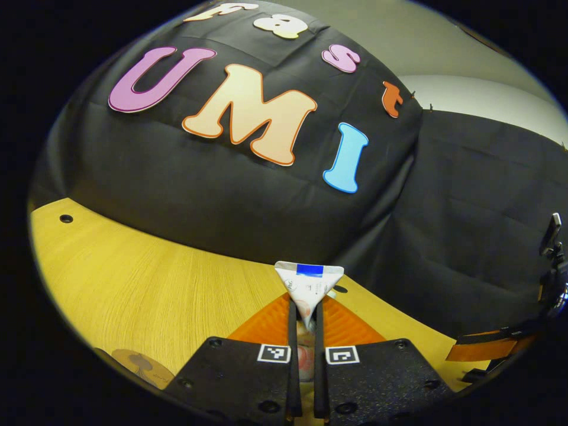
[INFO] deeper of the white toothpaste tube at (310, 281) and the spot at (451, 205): The spot at (451, 205)
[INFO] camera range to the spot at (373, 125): 598 mm
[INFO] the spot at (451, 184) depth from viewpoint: 525 mm
